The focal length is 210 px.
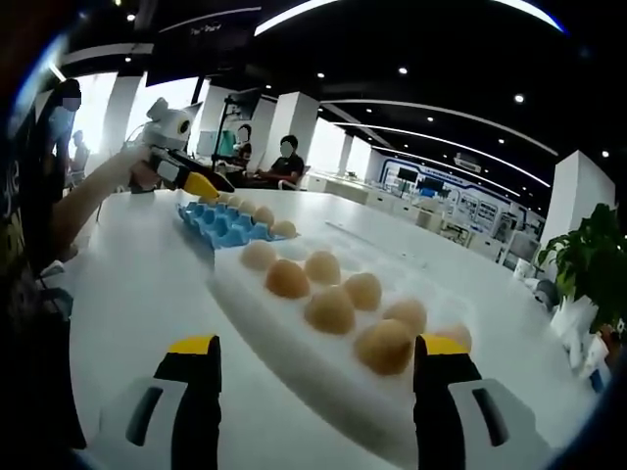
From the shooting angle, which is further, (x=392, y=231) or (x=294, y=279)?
(x=392, y=231)

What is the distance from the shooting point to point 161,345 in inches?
4.69

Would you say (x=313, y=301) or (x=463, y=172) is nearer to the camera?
(x=313, y=301)

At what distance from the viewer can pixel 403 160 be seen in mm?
6039

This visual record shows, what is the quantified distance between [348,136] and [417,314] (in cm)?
680.2

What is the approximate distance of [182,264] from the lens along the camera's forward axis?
0.763 feet

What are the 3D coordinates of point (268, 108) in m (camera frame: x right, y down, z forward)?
(-1.273, -3.559, 4.510)

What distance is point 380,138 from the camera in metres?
5.88

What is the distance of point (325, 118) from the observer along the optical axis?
5.46m

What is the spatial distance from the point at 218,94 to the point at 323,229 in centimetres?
513.0

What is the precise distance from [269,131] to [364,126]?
276.0 cm

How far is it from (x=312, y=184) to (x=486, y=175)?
226.37 inches

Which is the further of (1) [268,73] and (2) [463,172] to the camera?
(2) [463,172]

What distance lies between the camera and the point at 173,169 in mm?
218

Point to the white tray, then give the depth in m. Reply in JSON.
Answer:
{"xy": [294, 339], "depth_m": 0.140}

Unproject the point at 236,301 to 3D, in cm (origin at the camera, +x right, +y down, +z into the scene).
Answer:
(-7.8, 5.6, 18.5)

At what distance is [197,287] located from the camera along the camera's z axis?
0.666 ft

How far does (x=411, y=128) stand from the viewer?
4582mm
